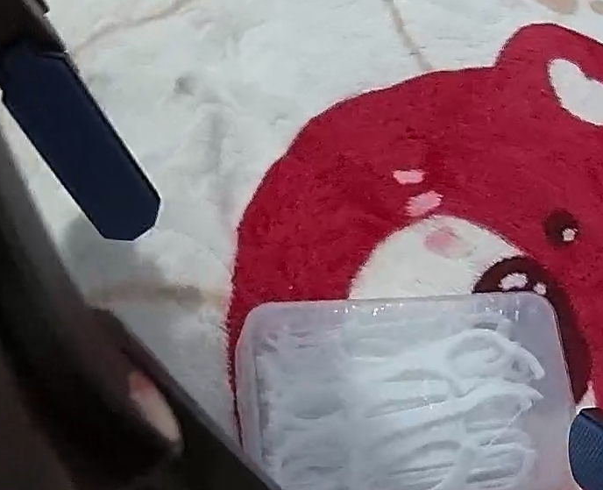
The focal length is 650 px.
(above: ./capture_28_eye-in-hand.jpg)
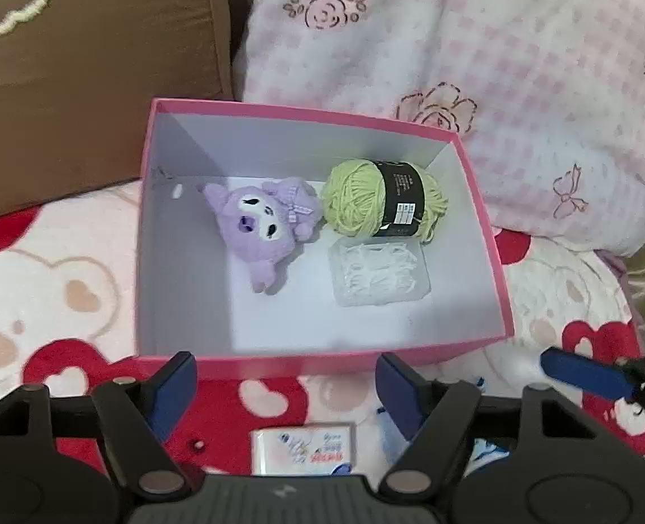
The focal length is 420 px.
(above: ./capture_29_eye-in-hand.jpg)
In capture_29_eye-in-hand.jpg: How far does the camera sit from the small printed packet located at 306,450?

31.8 cm

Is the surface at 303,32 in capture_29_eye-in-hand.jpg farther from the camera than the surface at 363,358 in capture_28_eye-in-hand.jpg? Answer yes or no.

yes

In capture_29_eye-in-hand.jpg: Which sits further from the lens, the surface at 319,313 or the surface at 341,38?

the surface at 319,313

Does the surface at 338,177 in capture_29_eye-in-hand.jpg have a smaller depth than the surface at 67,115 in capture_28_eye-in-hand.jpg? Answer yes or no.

no

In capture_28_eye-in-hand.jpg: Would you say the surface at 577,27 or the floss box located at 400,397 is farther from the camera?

the surface at 577,27

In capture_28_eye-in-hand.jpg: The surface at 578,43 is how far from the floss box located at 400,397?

20.2 cm

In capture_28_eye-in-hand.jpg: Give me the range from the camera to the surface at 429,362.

16.8 cm

